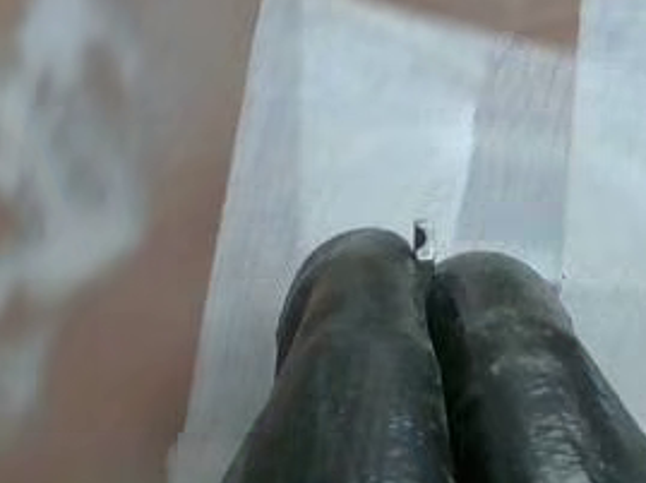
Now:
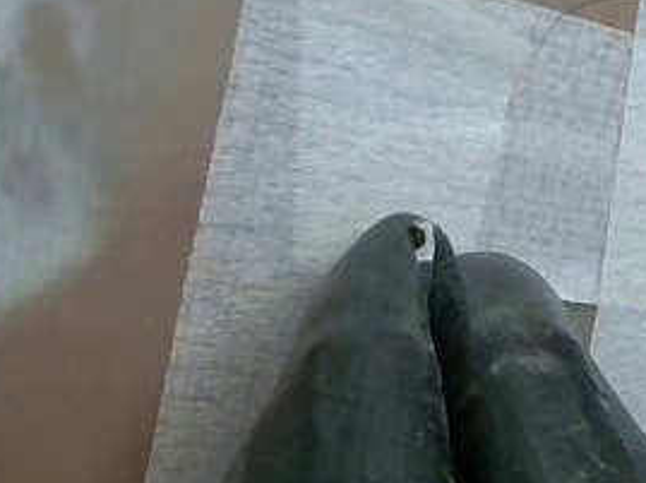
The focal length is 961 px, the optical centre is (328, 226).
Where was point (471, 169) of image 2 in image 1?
[447, 168]
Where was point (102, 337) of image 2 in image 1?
[147, 311]
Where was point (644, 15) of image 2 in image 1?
[585, 39]
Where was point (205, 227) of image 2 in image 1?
[228, 217]
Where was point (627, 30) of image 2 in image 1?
[571, 51]
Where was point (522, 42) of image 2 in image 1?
[483, 62]
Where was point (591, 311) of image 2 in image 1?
[556, 291]
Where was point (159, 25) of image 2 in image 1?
[188, 57]
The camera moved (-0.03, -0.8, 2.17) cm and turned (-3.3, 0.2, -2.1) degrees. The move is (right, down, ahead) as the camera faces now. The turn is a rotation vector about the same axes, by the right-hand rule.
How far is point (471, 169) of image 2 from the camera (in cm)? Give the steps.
Same point in image 1: (447, 168)
Lens distortion: small
Corrected for the turn = (447, 168) rotated by (3.3, -0.2, 2.1) degrees = (447, 117)
Parallax in y = 117 - 169 = -52 px
Pixels from centre = 117 - 226 = -109 px
Depth = (focal length * move down - pixels from centre * move ahead) / parallax = (961 * (-0.8) - (-109) * 2.17) / (-52) = (-768.8 - (-236.53)) / (-52) = -532.27 / (-52) = 10.2 cm
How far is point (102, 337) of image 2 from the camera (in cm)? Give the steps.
Same point in image 1: (147, 311)
Lens distortion: small
Corrected for the turn = (147, 311) rotated by (3.3, -0.2, 2.1) degrees = (142, 249)
Parallax in y = 249 - 337 = -88 px
Pixels from centre = 249 - 226 = 23 px
Depth = (focal length * move down - pixels from centre * move ahead) / parallax = (961 * (-0.8) - 23 * 2.17) / (-88) = (-768.8 - 49.91) / (-88) = -818.71 / (-88) = 9.3 cm
